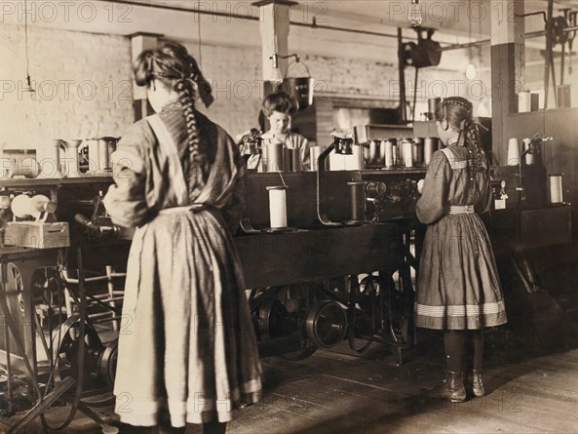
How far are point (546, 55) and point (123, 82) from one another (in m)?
5.20

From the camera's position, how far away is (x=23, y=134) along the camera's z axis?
8.29 meters

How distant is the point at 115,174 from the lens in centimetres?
255

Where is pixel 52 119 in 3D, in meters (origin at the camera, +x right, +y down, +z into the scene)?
(-2.87, -1.18, 8.57)

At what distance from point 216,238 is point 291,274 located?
130cm

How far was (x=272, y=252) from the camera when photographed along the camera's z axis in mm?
3785

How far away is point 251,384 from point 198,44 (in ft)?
26.1

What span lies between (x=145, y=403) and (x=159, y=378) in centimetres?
10

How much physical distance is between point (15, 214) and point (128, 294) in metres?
0.92

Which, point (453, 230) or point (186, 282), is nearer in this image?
point (186, 282)

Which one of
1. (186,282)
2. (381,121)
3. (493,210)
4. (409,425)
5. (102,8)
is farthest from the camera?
(381,121)

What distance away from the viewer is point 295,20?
941 centimetres

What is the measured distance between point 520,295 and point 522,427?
1748 millimetres

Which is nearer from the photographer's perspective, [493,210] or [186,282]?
[186,282]

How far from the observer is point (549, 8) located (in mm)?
7072

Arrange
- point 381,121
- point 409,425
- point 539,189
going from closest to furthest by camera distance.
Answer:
point 409,425 → point 539,189 → point 381,121

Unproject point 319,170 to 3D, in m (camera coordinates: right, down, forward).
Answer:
(0.19, -0.29, 4.36)

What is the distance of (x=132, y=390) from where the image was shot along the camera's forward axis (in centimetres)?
257

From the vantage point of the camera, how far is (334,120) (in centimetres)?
1152

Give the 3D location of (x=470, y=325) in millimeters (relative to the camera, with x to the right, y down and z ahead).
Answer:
(1000, 597, 3900)

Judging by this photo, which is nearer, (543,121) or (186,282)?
(186,282)

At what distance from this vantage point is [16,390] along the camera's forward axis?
13.1 feet

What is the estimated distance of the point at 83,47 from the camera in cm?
890
